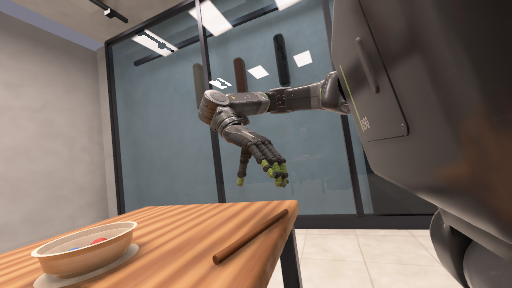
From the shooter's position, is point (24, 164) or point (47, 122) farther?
point (47, 122)

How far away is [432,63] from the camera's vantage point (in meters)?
0.092

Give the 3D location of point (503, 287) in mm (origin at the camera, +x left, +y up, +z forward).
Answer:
(-228, -132, 173)

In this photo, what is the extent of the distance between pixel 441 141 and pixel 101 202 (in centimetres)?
559.5

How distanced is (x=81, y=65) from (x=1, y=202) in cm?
298.5

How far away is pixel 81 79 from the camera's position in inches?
165.37

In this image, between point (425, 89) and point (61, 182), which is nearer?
point (425, 89)

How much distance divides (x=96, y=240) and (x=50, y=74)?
5.233m

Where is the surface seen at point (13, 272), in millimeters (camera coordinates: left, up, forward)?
(497, -263, 385)

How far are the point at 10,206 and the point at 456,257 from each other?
5.111 m

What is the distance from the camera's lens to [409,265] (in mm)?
1403

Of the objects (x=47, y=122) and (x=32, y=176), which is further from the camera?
(x=47, y=122)

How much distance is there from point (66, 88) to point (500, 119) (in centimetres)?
570.9

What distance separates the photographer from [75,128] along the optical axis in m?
3.967

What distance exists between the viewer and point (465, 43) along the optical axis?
79 millimetres

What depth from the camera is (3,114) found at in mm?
3093

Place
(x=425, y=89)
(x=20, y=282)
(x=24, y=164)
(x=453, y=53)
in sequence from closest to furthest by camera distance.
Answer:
1. (x=453, y=53)
2. (x=425, y=89)
3. (x=20, y=282)
4. (x=24, y=164)

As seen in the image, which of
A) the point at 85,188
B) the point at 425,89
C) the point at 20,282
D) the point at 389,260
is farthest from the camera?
the point at 85,188

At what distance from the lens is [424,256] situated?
58.43 inches

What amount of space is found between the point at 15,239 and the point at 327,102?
5056mm

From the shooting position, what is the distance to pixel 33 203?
128.22 inches

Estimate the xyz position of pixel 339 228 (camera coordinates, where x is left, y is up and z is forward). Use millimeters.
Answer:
(-966, -978, 2173)

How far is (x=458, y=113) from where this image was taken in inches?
3.41
